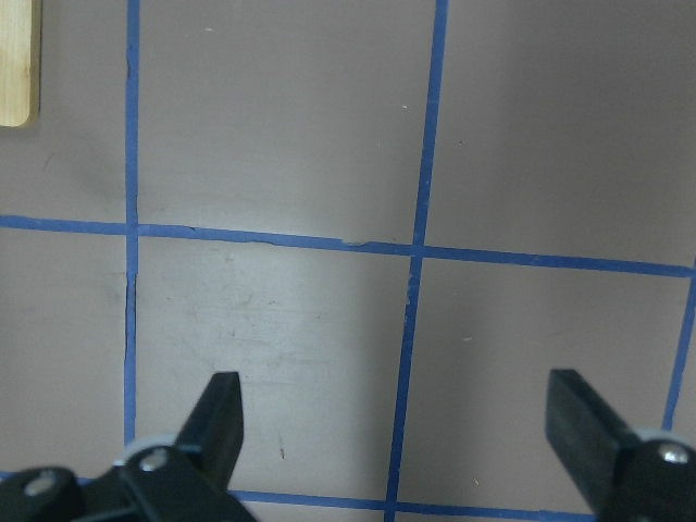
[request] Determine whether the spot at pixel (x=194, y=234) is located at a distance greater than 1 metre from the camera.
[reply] Nope.
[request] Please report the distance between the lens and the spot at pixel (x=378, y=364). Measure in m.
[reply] 0.443 metres.
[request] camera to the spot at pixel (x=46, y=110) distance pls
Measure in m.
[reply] 0.407 metres.
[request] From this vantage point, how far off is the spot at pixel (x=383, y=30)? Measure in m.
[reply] 0.397 metres.
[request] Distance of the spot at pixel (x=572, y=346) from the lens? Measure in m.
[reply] 0.440 metres.
